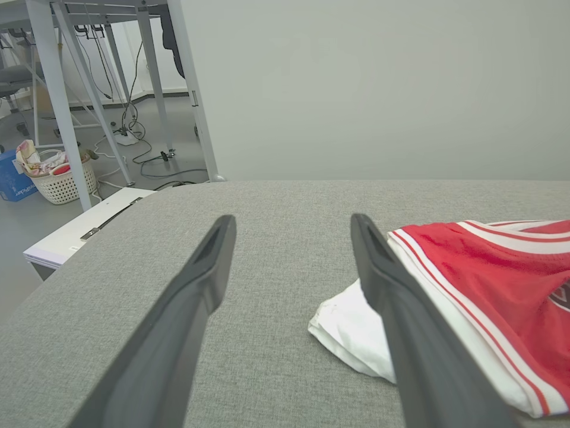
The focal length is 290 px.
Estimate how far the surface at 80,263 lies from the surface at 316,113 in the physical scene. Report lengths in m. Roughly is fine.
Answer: About 0.49 meters.
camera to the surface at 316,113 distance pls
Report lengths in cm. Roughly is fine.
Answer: About 60 centimeters.
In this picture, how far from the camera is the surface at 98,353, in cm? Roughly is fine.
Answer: About 22 centimeters.
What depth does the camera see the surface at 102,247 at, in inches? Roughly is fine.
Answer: About 14 inches.
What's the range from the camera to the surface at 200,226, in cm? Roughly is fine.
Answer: About 35 centimeters.
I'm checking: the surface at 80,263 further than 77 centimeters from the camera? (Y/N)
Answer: N.
